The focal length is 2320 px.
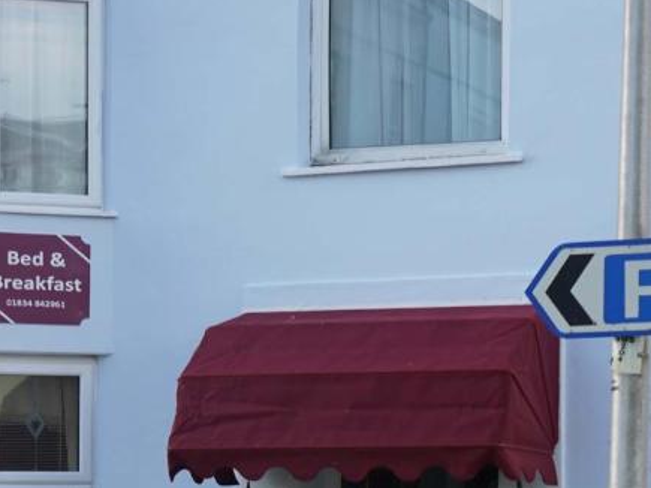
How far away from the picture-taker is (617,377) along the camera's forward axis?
32.0ft

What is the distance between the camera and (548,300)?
975 centimetres

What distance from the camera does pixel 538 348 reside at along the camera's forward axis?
40.3 ft

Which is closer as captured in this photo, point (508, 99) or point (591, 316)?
point (591, 316)

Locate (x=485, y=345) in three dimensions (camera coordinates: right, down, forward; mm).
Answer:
(843, 532, 12224)

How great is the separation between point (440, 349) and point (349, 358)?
0.52 metres

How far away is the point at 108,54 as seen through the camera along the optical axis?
45.4 ft

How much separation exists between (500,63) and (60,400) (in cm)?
327

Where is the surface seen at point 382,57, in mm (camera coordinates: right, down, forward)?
(331, -1085, 13564)

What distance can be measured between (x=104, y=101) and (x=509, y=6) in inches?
99.6

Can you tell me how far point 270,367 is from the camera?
41.3 ft

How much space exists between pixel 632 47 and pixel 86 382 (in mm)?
4627

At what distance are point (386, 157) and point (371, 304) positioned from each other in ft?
2.89

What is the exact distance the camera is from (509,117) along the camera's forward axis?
12929 mm

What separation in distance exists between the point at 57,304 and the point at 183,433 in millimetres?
1474

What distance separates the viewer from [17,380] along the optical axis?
1370 centimetres

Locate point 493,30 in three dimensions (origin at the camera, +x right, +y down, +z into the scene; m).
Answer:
(0.95, -1.21, 13.25)

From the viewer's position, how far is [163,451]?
13.6 meters

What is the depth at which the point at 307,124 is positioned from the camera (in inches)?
530
